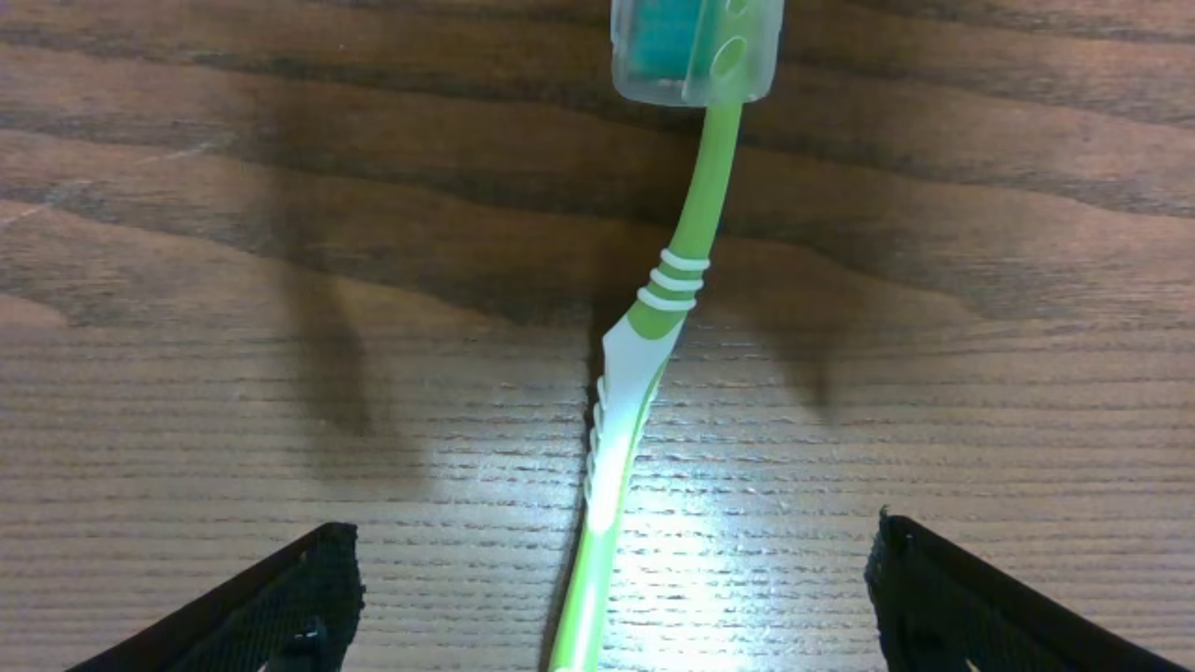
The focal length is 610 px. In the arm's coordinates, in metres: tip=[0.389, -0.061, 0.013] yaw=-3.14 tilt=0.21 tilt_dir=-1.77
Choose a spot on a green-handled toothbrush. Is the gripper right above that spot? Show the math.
Green-handled toothbrush: at (695, 45)
Spot straight below the gripper: (592, 501)
Error right in the image: about 0.013 m
Error up in the image: about 0.075 m
Image right, in the arm's axes = (cos(yaw), sin(yaw)) = (cos(-3.14), sin(-3.14)) = (-1.000, -0.002)
Image up, in the arm's axes = (-sin(yaw), cos(yaw)) = (0.002, -1.000)
Move = error right * image right + error up * image up = 0.013 * (-1.000, -0.002) + 0.075 * (0.002, -1.000) = (-0.013, -0.075) m
New position = tip + move = (0.389, -0.061) + (-0.013, -0.075) = (0.376, -0.136) m
Distance to move = sqrt((-0.013)^2 + (-0.075)^2) = 0.076 m
Lined up (within 0.02 m)? 0.076 >= 0.02, so no
